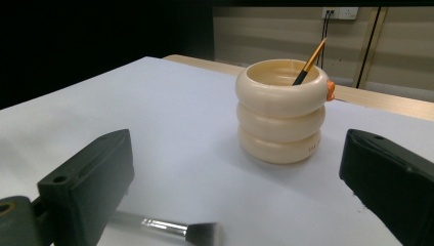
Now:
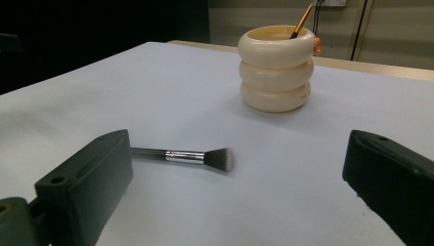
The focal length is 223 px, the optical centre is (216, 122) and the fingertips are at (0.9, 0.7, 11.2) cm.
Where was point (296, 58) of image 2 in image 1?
[304, 108]
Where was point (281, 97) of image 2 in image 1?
[286, 148]
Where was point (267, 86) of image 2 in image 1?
[269, 136]
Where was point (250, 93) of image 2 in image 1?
[249, 140]
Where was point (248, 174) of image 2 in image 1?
out of view
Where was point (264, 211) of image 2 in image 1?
out of view
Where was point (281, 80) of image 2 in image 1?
[286, 130]
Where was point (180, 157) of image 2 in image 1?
[158, 229]
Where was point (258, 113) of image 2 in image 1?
[258, 163]
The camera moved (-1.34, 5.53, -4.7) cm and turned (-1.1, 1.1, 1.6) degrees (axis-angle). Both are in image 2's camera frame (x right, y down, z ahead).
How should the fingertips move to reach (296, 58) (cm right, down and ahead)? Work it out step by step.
Same point in image 1: (304, 108)
Lens distortion: small
With the camera's turn undone = (304, 108) rotated by (1.1, -1.1, -1.6) degrees = (299, 101)
Parallax in y = 101 − 58 = 43 px
Pixels from centre = 101 − 122 = -21 px
Depth = (focal length × move down − pixels from centre × move ahead) ÷ parallax = (223 × 5.53 − (-21) × (-4.7)) ÷ 43 = (1233.19 − 98.7) ÷ 43 = 1134.49 ÷ 43 = 26.4 cm
Right of the camera = (x − centre x) × depth ÷ focal length = (296 − 216) × 26.4 ÷ 223 = 9.5 cm
Down from the camera = (y − centre y) × depth ÷ focal length = (58 − 122) × 26.4 ÷ 223 = -7.6 cm
From the fingertips = (right, down, depth) − fingertips = (9.5, -7.6, 26.4) − (0.9, 0.7, 11.2) = (8.6, -8.3, 15.2) cm
Between the fingers? no
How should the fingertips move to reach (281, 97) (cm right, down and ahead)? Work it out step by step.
Same point in image 1: (286, 148)
Lens distortion: small
With the camera's turn undone = (286, 148) rotated by (1.1, -1.1, -1.6) degrees = (282, 142)
Parallax in y = 142 − 97 = 45 px
Pixels from centre = 142 − 122 = 20 px
Depth = (focal length × move down − pixels from centre × move ahead) ÷ parallax = (223 × 5.53 − 20 × (-4.7)) ÷ 45 = (1233.19 − (-94)) ÷ 45 = 1327.19 ÷ 45 = 29.5 cm
Right of the camera = (x − centre x) × depth ÷ focal length = (281 − 216) × 29.5 ÷ 223 = 8.6 cm
Down from the camera = (y − centre y) × depth ÷ focal length = (97 − 122) × 29.5 ÷ 223 = -3.3 cm
From the fingertips = (right, down, depth) − fingertips = (8.6, -3.3, 29.5) − (0.9, 0.7, 11.2) = (7.7, -4.0, 18.3) cm
Between the fingers? no
